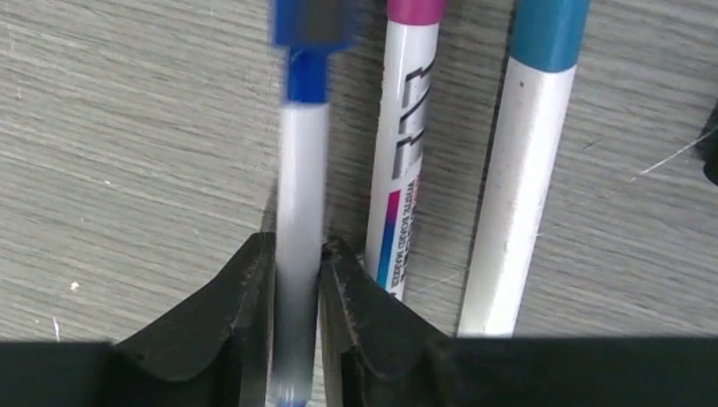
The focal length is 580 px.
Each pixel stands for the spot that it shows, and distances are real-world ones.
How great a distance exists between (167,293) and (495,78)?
107 mm

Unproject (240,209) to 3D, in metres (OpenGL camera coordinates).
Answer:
(-0.031, -0.001, -0.148)

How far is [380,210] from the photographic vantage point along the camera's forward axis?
0.132 meters

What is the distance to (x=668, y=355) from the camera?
36 mm

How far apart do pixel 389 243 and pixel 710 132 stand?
0.070 m

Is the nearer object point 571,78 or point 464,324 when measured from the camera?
point 571,78

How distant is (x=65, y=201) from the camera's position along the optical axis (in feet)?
0.502

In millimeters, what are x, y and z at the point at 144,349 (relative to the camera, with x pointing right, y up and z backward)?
(-29, -19, -76)

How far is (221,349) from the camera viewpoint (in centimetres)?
7.6

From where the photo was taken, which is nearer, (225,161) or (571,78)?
(571,78)

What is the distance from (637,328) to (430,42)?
0.092 metres

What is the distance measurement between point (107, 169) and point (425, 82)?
8.5 centimetres

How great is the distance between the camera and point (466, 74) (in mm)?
124

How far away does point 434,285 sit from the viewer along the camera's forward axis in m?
0.153

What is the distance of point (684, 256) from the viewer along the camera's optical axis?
0.141 meters

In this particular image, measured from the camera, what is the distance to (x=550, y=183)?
135 mm

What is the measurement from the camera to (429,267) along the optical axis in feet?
0.494

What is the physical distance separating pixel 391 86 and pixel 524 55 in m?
0.026

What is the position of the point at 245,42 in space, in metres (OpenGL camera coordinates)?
(-0.025, 0.035, -0.125)

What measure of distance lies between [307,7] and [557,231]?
0.261ft

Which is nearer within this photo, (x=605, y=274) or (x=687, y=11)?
(x=687, y=11)
